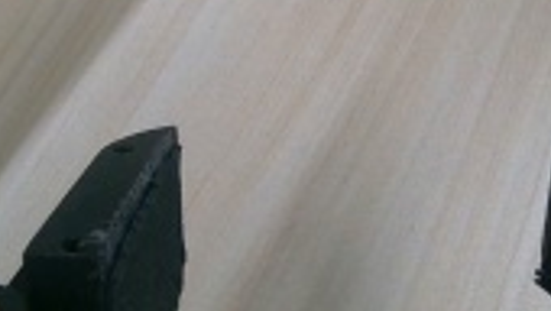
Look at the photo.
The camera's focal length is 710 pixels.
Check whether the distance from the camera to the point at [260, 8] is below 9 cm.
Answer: no
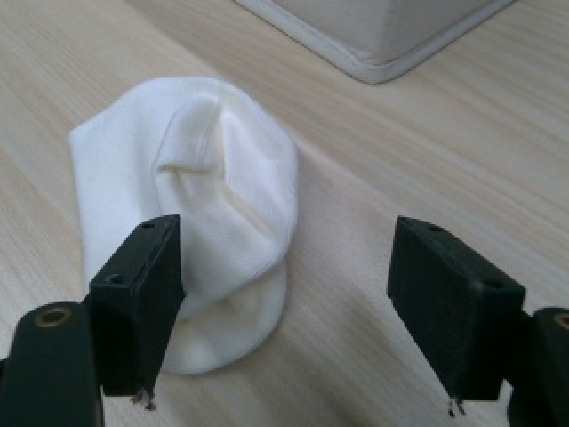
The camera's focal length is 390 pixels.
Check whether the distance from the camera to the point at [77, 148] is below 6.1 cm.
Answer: no
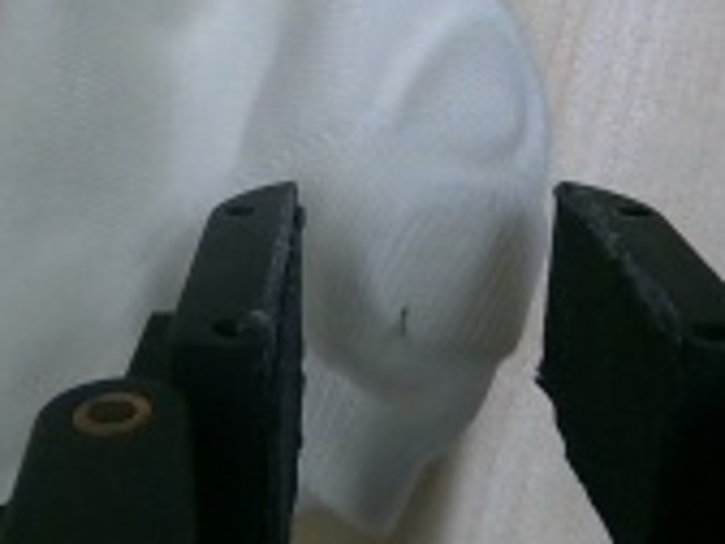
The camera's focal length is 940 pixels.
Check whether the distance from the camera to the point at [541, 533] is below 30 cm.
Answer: yes
